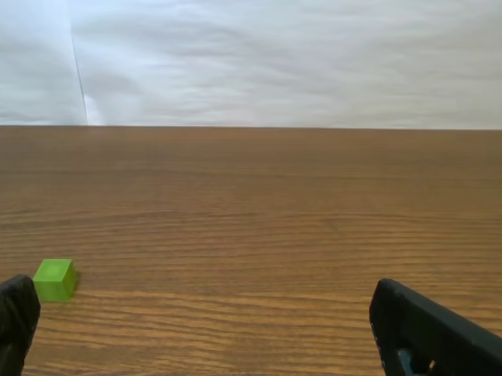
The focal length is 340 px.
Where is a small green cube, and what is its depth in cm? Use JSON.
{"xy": [53, 278], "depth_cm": 28.8}
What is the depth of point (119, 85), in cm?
59.8
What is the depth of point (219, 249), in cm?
35.9
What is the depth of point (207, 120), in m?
0.632
